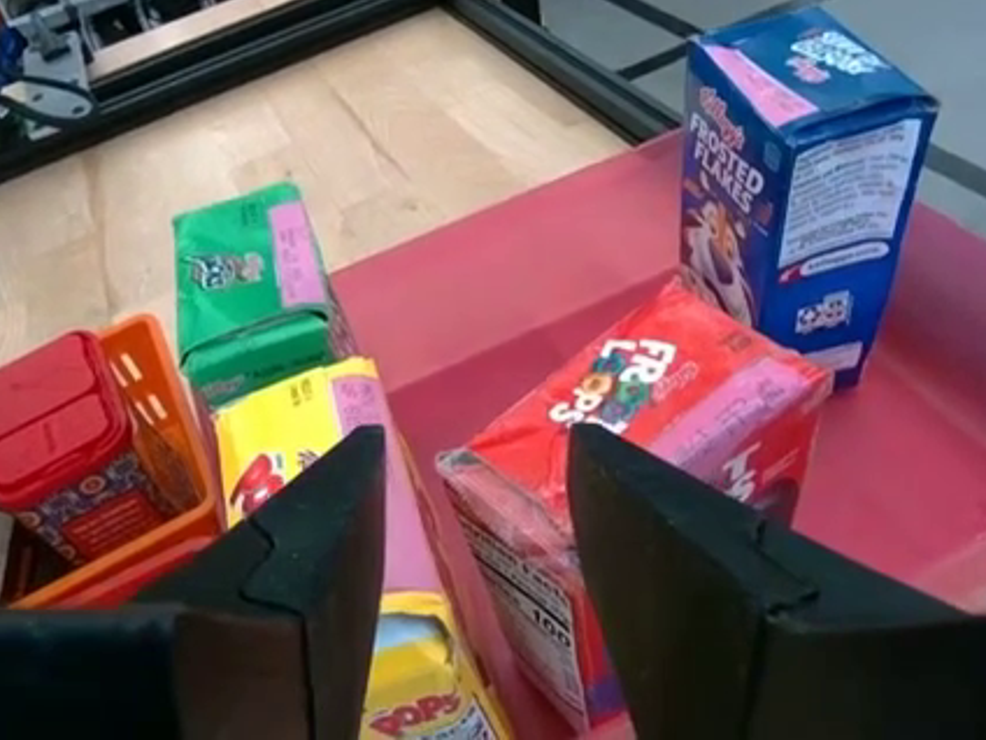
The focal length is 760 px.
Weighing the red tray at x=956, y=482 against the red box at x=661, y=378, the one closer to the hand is the red box.
